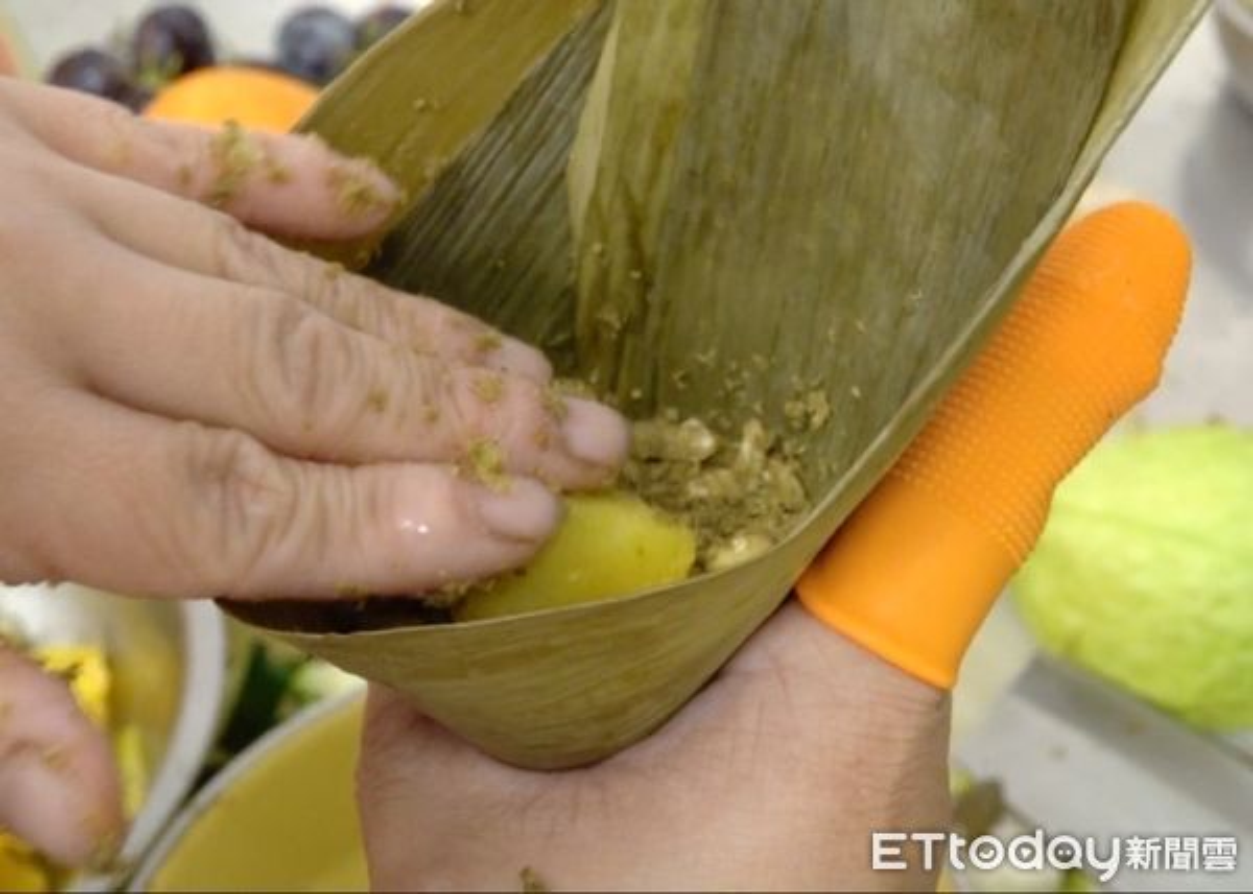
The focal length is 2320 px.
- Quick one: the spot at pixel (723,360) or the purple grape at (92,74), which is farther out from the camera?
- As for the purple grape at (92,74) and the spot at pixel (723,360), the farther away is the purple grape at (92,74).
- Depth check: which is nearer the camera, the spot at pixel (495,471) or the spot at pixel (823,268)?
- The spot at pixel (495,471) and the spot at pixel (823,268) differ in depth, and the closer of them is the spot at pixel (495,471).
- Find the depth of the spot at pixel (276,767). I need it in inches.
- The z-distance from the camera to the spot at pixel (276,767) is 20.8 inches.
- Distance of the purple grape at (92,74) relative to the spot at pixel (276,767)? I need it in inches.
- The Euclidean distance from the spot at pixel (276,767) to the purple grape at (92,74) measures 9.7 inches.
